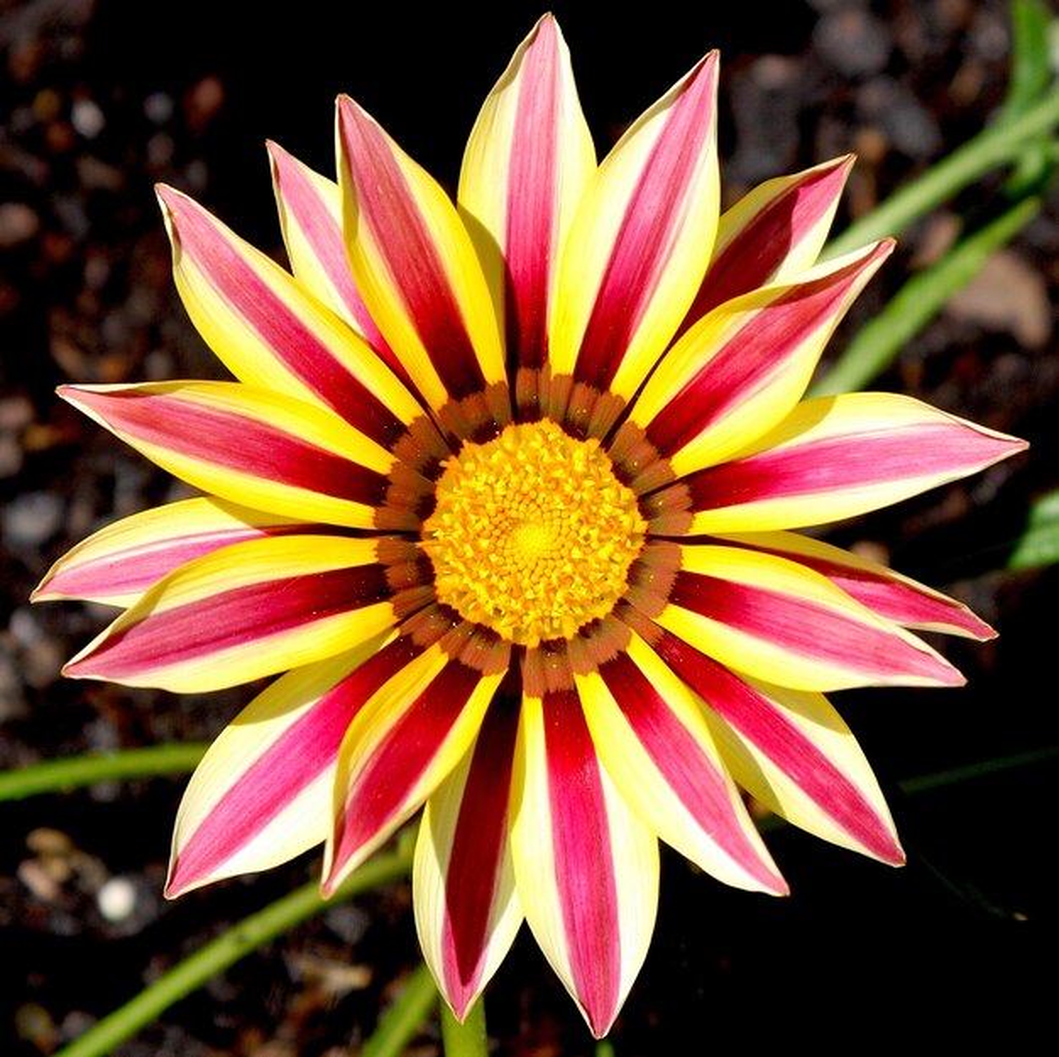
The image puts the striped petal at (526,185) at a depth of 15 cm.
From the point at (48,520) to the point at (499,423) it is 10 cm.
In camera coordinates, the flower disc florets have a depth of 17 cm.
